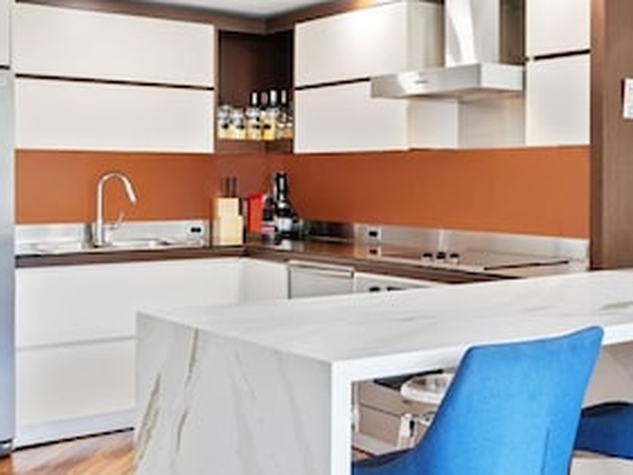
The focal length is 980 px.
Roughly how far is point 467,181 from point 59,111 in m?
2.10

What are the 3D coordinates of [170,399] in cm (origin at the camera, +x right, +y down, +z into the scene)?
(-32, 36, 222)

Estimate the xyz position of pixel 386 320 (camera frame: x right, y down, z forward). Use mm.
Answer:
(161, 189, 2234)

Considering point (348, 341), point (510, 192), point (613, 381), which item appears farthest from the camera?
point (510, 192)

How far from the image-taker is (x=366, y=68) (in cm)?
493

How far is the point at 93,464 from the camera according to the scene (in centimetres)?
449

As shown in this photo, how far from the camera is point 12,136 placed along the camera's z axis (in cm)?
455

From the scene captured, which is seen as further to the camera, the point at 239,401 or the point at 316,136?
the point at 316,136

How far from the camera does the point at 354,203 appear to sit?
5614mm

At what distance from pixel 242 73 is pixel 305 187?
80cm

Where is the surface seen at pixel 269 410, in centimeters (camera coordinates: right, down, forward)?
(-9, 33, 190)

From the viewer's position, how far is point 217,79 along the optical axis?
580cm

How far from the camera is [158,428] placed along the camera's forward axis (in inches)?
88.9

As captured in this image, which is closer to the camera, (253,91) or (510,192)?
(510,192)

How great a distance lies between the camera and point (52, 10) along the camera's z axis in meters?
5.02

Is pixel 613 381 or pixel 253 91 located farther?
pixel 253 91

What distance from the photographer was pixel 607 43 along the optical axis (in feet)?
12.0

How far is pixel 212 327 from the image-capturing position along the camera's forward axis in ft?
6.89

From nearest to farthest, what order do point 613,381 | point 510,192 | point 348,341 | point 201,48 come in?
point 348,341
point 613,381
point 510,192
point 201,48

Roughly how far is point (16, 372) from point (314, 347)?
3.19m

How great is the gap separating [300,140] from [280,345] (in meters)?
3.61

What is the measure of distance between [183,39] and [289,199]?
1.23 meters

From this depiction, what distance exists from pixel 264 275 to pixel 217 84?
1296mm
